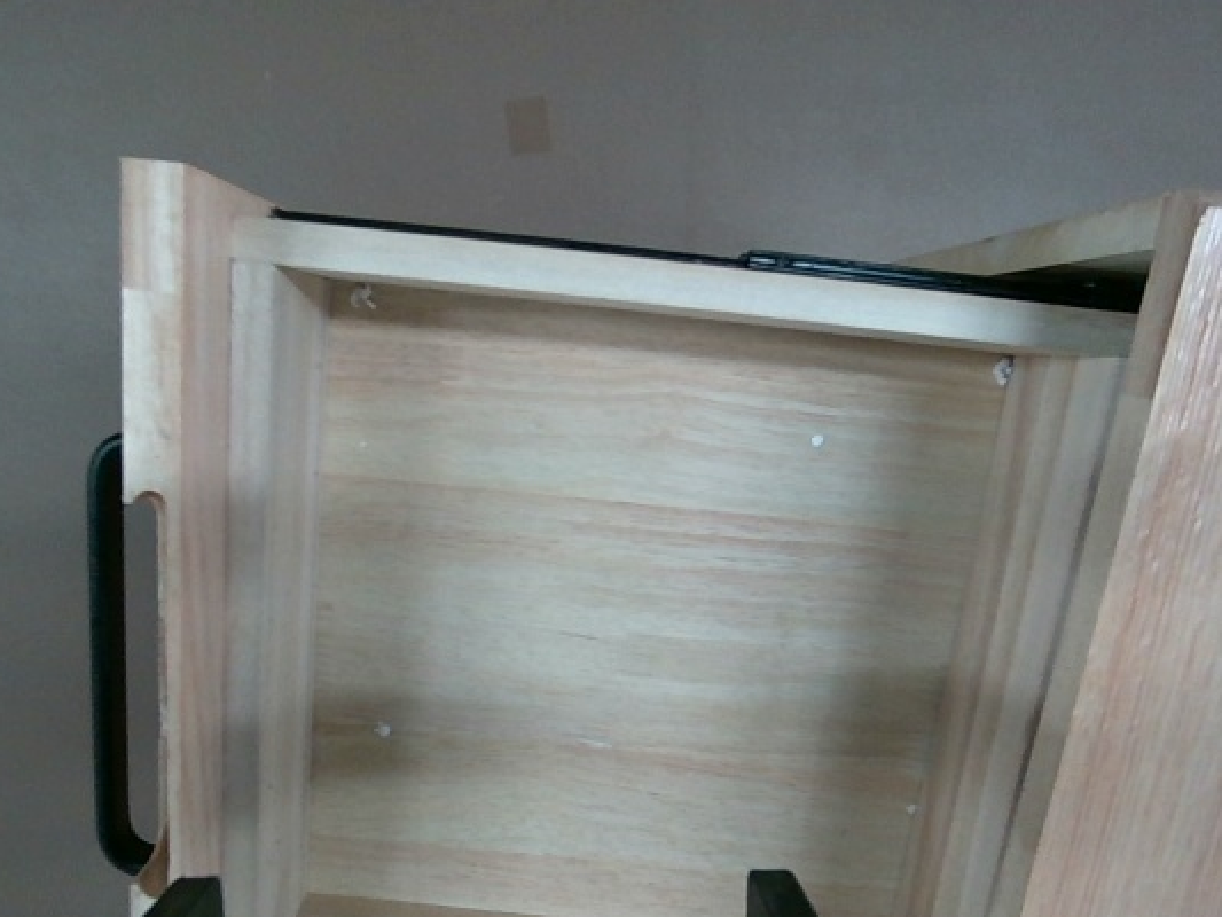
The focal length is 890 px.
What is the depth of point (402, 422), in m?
0.34
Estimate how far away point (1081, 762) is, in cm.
24.5
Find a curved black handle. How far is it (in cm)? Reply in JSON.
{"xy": [113, 821], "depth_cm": 32.8}
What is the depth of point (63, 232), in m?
0.53
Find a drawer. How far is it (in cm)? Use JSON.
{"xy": [608, 583], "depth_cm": 36.0}
